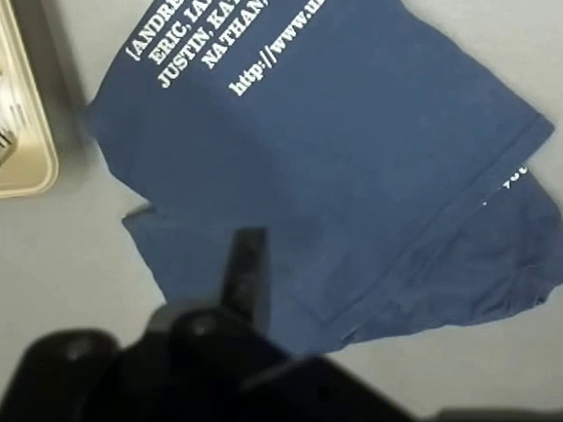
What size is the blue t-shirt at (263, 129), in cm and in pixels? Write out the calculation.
True span ≈ 27.9 cm
Endpoints: (138, 24), (417, 258)
Apparent span = √((417 - 138)² + (258 - 24)²) = 364 px
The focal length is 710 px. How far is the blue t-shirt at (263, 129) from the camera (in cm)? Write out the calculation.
Depth = focal length × true span / apparent span = 710 × 27.9 / 364 = 54.4 cm
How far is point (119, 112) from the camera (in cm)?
56.8
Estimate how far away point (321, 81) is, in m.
0.534
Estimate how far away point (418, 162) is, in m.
0.545
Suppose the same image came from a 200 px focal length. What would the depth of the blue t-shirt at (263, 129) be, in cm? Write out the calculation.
Depth = focal length × true span / apparent span = 200 × 27.9 / 364 = 15.3 cm
